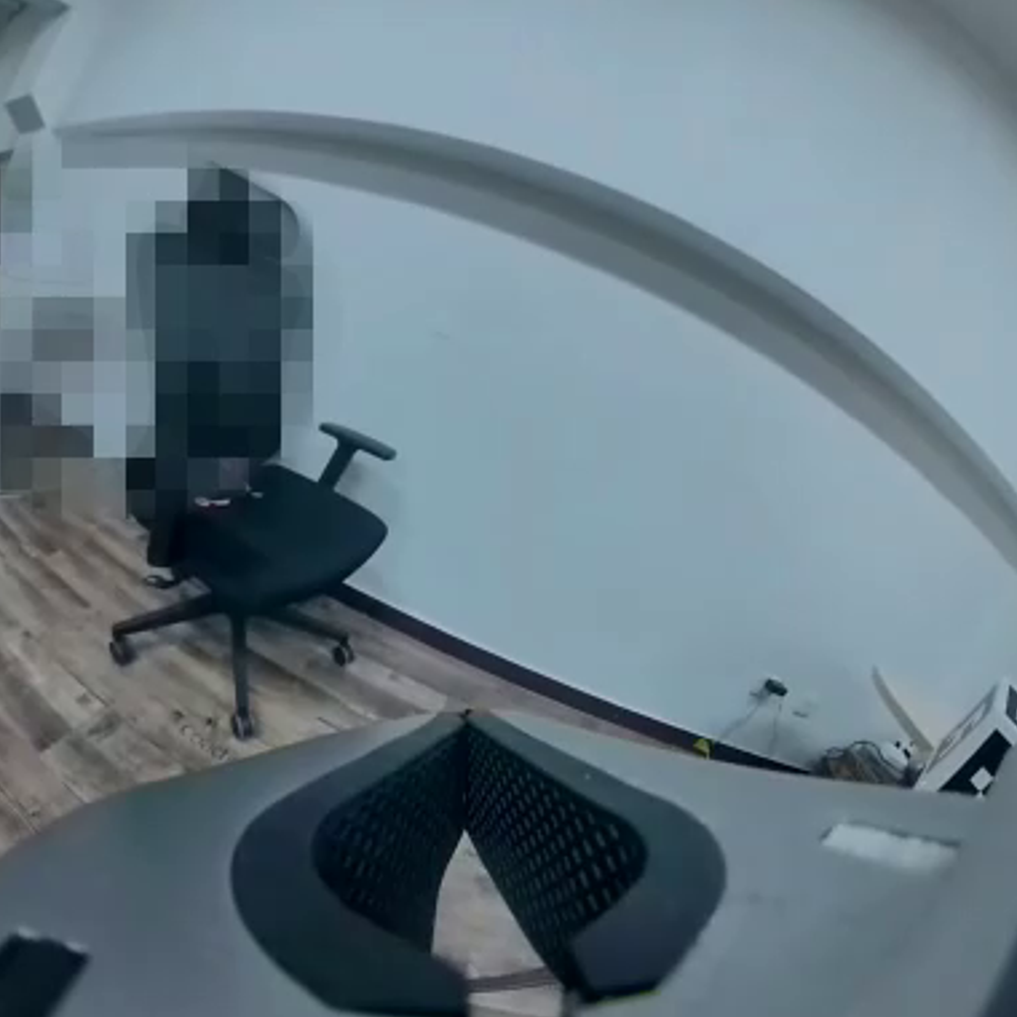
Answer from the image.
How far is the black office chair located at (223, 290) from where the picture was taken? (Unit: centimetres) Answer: Measured from the camera, the black office chair located at (223, 290) is 84.8 cm away.
